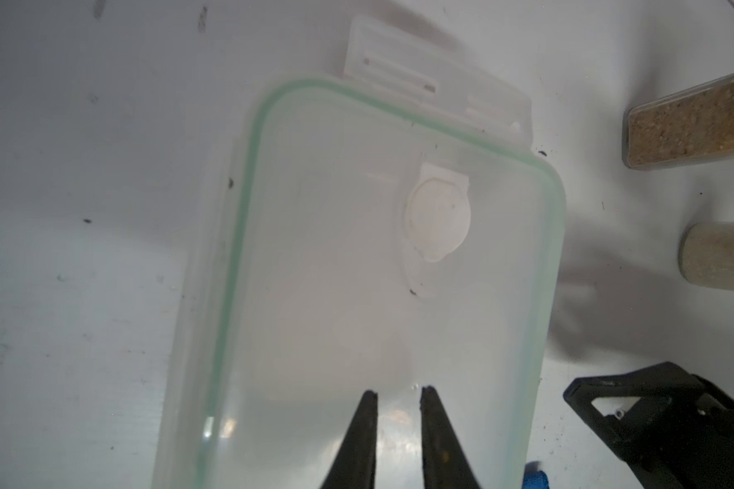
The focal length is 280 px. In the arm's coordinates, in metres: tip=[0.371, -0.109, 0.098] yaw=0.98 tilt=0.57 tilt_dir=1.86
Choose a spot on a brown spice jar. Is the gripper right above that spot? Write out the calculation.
Brown spice jar: pixel (707, 116)
Going straight down, the gripper lands at: (346, 325)
Gap right in the image: about 0.248 m
Gap up in the image: about 0.130 m
Image right, in the arm's axes = (cos(yaw), sin(yaw)) = (cos(0.98), sin(0.98)) = (0.557, 0.830)
Image up, in the arm's axes = (-sin(yaw), cos(yaw)) = (-0.830, 0.557)
Move = gap right * image right + gap up * image up = 0.248 * (0.557, 0.830) + 0.130 * (-0.830, 0.557) = (0.030, 0.278) m
Target = tip + move = (0.371, -0.109) + (0.030, 0.278) = (0.401, 0.169) m
Length of the move = sqrt(0.030^2 + 0.278^2) = 0.280 m
Lined up (within 0.02 m)? 0.280 >= 0.02, so no
